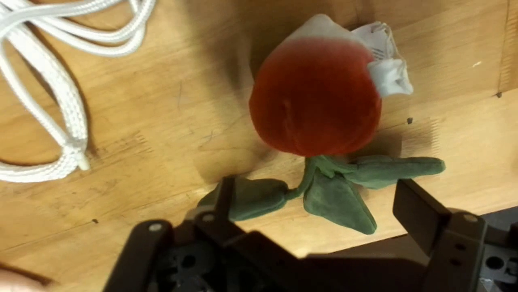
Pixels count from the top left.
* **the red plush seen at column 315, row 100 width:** 6.6 centimetres
